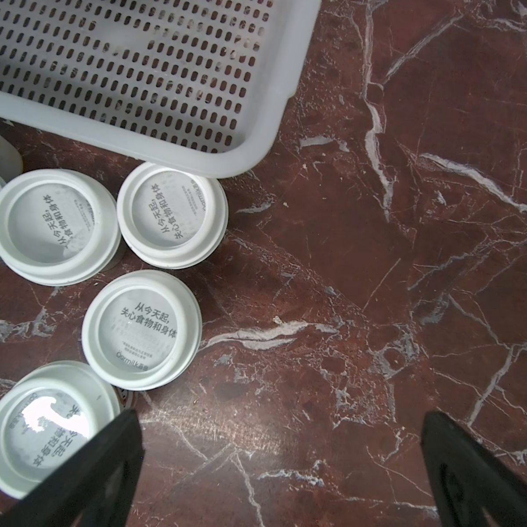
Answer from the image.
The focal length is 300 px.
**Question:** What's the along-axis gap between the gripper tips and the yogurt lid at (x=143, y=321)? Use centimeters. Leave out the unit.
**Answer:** 9.3

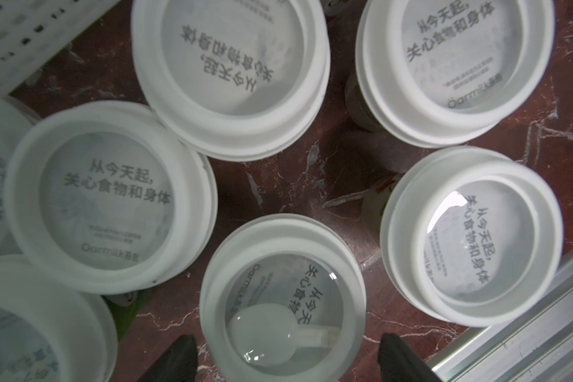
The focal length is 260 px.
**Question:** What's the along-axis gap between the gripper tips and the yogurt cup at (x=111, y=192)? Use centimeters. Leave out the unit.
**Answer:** 3.0

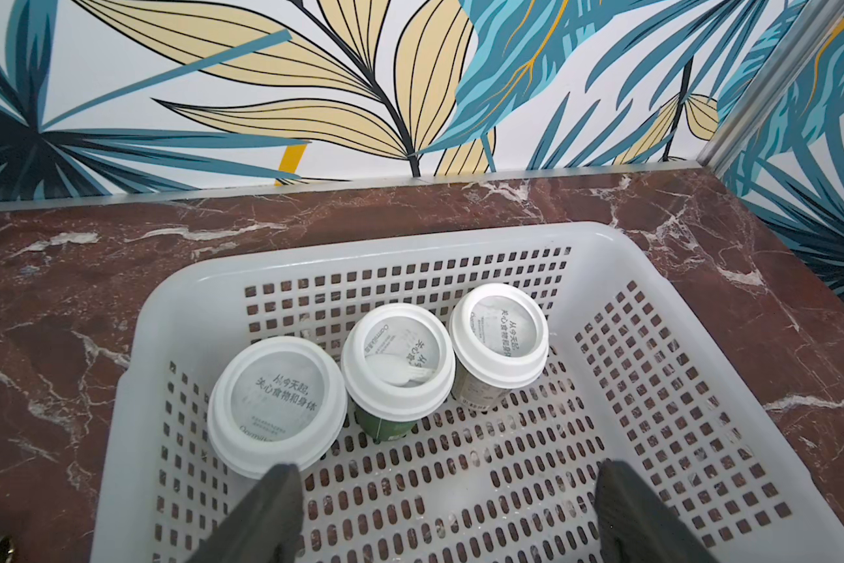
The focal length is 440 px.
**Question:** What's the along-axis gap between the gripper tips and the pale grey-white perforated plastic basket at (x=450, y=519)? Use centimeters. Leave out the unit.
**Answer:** 11.7

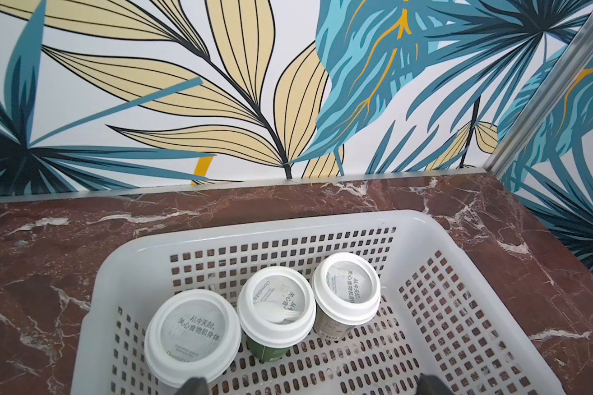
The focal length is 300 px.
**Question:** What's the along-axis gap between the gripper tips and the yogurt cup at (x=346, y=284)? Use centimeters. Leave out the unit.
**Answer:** 18.6

